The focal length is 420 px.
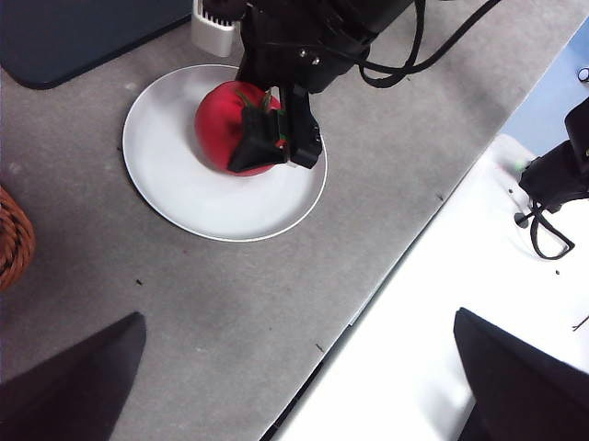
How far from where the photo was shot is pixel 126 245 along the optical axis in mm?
343

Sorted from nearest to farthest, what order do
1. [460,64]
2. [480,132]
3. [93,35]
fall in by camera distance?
[93,35] < [480,132] < [460,64]

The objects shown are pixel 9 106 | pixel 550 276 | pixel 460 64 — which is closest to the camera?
pixel 9 106

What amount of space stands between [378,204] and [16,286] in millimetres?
325

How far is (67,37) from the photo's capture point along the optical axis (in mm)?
393

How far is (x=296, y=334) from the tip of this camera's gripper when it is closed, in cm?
24.6

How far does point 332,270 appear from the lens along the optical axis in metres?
0.39

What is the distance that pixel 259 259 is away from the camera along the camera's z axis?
37.5 cm

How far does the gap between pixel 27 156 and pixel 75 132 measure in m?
0.04

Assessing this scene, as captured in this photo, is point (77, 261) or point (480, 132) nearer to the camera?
point (77, 261)

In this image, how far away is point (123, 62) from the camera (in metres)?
0.41

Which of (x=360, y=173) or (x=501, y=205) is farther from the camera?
(x=501, y=205)

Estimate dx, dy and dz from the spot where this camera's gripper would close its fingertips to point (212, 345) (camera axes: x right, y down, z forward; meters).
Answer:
(-0.072, 0.071, 0.212)

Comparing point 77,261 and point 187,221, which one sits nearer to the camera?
point 77,261

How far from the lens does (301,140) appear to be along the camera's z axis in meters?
0.32

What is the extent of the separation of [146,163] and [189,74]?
0.336ft

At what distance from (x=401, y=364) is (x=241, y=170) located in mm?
226

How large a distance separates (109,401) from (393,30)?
56.0cm

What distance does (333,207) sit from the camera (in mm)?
419

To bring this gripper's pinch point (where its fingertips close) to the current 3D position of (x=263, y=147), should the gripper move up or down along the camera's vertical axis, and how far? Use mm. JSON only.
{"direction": "up", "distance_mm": 88}

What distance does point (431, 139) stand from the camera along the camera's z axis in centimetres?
49.6

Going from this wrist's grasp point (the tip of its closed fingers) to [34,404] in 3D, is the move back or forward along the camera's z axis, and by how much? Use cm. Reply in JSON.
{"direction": "back", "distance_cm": 4.5}

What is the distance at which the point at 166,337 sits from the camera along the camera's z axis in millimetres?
327

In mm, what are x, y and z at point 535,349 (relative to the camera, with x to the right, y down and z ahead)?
(53, 29, 95)

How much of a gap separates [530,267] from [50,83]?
516mm

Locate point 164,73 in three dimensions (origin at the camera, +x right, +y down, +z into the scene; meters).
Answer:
(-0.136, -0.146, 0.417)

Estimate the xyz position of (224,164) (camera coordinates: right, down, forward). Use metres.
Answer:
(-0.068, -0.049, 0.366)
